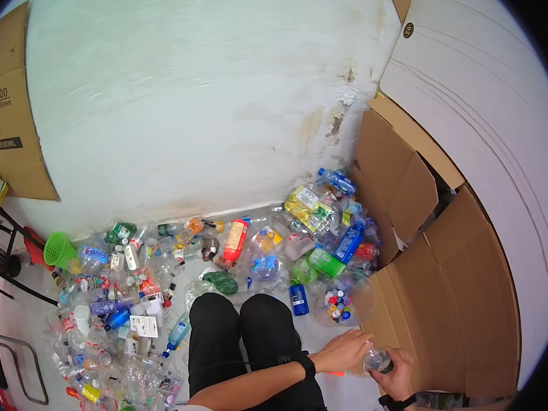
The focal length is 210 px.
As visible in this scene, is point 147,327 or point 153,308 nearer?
point 147,327

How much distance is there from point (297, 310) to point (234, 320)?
0.457 metres

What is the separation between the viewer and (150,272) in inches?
33.35

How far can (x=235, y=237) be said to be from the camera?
93.2 cm

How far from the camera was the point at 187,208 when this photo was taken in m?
0.960

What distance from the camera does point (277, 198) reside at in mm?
1068

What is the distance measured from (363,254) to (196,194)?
789 mm

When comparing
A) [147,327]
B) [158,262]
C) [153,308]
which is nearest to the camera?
[147,327]

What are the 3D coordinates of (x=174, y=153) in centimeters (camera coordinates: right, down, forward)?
(-36.5, -19.4, 70.0)

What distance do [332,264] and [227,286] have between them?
46.5 cm

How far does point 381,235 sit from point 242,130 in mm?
738

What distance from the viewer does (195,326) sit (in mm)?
408

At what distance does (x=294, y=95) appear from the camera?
0.649m

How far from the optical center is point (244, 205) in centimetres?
103.8

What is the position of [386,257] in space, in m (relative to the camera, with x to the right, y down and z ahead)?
(0.516, 0.232, 0.833)

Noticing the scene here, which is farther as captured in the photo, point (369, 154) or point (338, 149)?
point (338, 149)

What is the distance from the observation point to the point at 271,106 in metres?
0.664

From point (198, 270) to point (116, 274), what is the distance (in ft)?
1.389

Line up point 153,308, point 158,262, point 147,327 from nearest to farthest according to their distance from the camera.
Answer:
point 147,327 < point 153,308 < point 158,262

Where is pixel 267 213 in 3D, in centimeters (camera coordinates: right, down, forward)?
(-3.6, 4.2, 113.3)

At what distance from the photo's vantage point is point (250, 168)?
88.2 centimetres

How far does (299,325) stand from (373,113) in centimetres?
89.0

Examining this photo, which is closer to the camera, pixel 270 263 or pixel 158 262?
pixel 270 263
